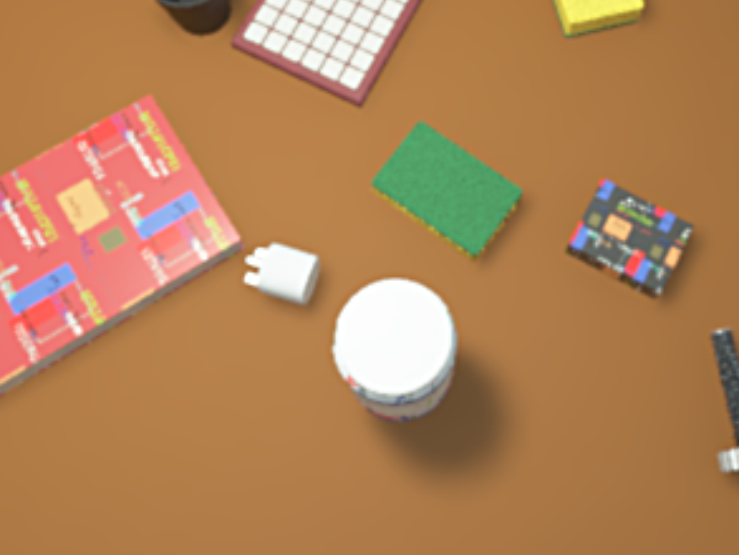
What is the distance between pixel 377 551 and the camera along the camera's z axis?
859 millimetres

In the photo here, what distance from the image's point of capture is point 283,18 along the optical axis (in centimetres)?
95.0

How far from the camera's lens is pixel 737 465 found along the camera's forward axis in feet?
2.68

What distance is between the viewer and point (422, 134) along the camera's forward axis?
0.91 metres

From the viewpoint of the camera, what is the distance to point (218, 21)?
948 millimetres

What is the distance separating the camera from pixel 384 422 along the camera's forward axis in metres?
0.88

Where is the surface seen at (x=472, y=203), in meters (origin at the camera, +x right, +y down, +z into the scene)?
(0.087, -0.062, 0.891)

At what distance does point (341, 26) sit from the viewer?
3.101 ft

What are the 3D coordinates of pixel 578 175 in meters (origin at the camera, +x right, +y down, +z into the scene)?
(0.184, -0.089, 0.919)

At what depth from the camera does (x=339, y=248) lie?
91.6 cm

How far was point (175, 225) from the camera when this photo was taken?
2.948 feet
